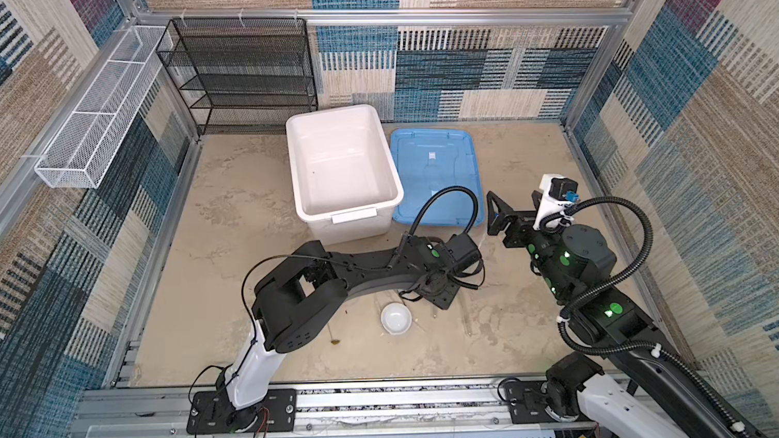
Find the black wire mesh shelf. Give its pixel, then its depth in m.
(233, 76), 1.123 m
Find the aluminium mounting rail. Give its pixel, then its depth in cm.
(475, 405), 76.1 cm
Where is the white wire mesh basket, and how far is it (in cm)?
(129, 65), 89.7 cm
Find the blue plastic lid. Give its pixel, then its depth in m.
(423, 162), 1.139 m
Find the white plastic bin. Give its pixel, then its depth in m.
(347, 188), 1.070 m
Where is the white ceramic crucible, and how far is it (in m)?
(396, 318), 0.844 m
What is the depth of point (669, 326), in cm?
88.5
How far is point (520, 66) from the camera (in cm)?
113.8
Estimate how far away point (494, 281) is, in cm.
90.0
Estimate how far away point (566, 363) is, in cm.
68.2
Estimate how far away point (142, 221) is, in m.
0.98
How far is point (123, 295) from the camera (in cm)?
89.2
